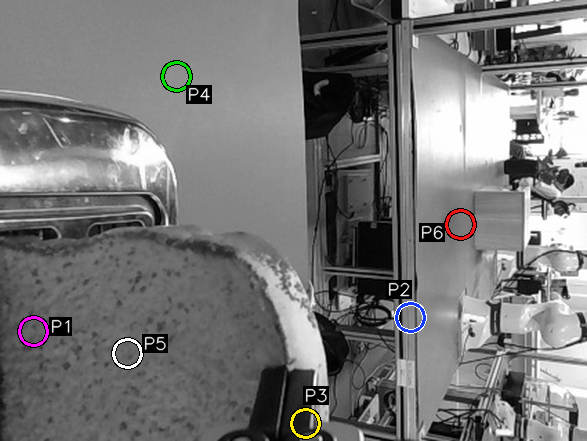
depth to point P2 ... 143.4 cm.
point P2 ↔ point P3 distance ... 135.9 cm.
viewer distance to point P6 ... 193.8 cm.
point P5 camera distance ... 18.8 cm.
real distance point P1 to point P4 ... 40.4 cm.
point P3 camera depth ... 12.9 cm.
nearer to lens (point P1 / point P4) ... Point P1.
